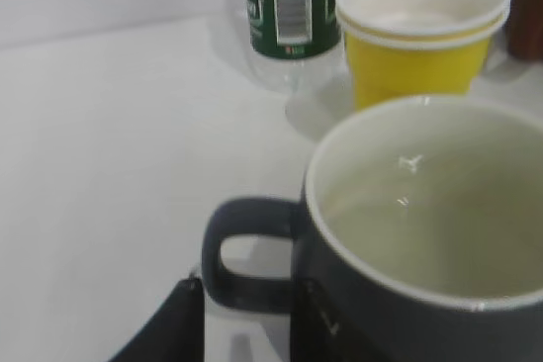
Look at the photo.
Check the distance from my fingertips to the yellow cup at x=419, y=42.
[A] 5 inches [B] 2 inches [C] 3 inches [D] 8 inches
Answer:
[A]
